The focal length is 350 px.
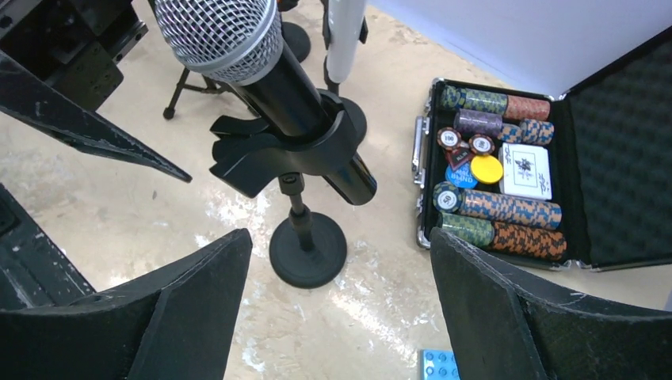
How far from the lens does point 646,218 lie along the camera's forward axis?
406 mm

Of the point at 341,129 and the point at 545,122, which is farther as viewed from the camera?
the point at 545,122

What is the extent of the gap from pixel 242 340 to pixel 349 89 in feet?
1.439

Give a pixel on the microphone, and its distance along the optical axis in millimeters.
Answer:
[230,43], 144 millimeters

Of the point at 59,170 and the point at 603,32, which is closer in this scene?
the point at 603,32

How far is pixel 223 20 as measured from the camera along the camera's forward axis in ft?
0.459

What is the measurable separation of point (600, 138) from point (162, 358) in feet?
1.967

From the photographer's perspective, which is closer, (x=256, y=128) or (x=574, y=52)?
(x=256, y=128)

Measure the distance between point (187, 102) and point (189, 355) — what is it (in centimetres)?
59.4

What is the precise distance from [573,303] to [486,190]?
0.484m

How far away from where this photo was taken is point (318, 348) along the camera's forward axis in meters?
0.440

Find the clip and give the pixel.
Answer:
[293,146]

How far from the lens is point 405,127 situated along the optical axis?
1.922 feet

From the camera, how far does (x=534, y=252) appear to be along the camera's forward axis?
459 mm

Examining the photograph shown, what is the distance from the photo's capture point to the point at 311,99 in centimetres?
20.2

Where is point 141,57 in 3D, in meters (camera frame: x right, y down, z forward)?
(-0.378, -0.258, 0.640)

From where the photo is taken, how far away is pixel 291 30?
25.69 inches

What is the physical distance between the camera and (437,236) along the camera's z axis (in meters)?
0.145

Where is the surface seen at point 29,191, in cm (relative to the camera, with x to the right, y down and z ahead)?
(-48.2, -0.5, 52.3)
